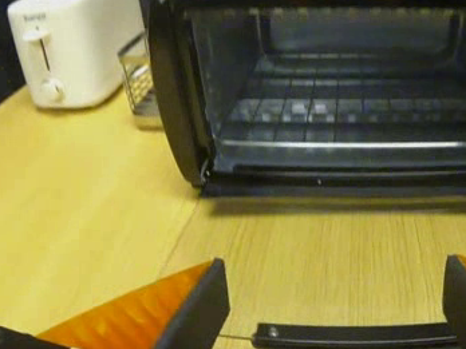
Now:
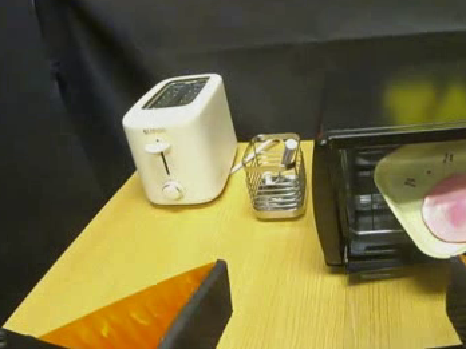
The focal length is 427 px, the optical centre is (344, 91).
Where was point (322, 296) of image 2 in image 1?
[175, 226]
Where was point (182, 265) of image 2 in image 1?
[38, 174]
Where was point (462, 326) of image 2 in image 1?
on the gripper
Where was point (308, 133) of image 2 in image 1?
hidden
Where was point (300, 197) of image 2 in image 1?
hidden
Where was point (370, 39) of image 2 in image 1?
out of view
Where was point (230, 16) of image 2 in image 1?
out of view
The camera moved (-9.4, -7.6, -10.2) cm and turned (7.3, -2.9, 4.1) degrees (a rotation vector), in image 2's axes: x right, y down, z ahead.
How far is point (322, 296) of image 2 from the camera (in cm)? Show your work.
Same point in image 1: (175, 226)
Lens distortion: too large to triangulate
Depth by eye ≈ 41.0 cm
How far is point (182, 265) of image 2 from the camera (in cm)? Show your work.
Same point in image 1: (38, 174)
Lens distortion: too large to triangulate
Depth by eye ≈ 45.3 cm
